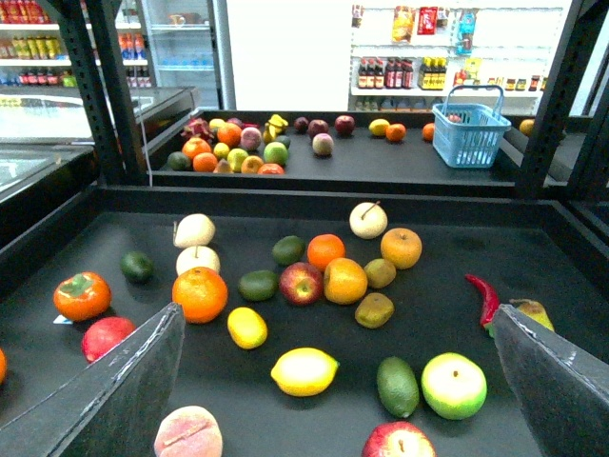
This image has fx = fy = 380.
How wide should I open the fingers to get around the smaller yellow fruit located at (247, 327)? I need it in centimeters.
7.7 centimeters
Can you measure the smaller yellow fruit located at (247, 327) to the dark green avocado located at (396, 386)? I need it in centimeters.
24.6 centimeters
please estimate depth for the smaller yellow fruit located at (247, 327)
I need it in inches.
24.3 inches
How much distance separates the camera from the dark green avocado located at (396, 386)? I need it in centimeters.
52.6 centimeters
